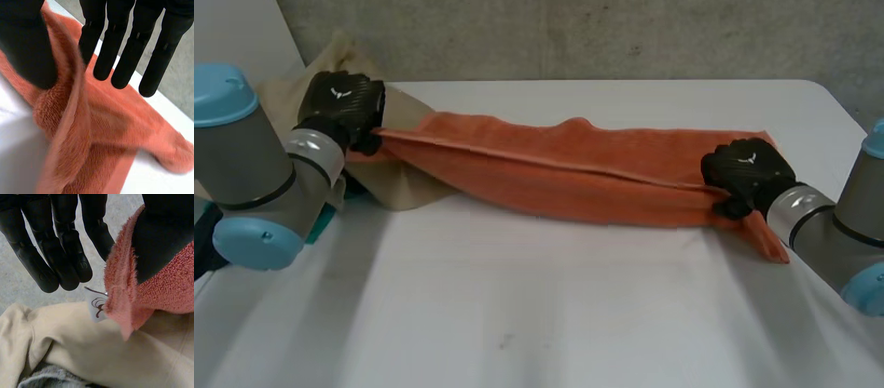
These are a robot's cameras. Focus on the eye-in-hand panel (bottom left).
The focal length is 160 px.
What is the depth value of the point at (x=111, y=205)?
The depth is 561 millimeters.
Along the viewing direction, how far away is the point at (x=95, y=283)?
The depth is 565 millimeters.
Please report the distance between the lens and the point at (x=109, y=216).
Roughly 564 millimeters from the viewpoint.
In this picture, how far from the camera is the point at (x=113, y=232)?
Roughly 577 millimeters from the viewpoint.
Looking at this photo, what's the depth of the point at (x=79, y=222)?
It's about 526 millimeters away.
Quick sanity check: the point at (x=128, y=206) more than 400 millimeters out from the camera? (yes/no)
yes
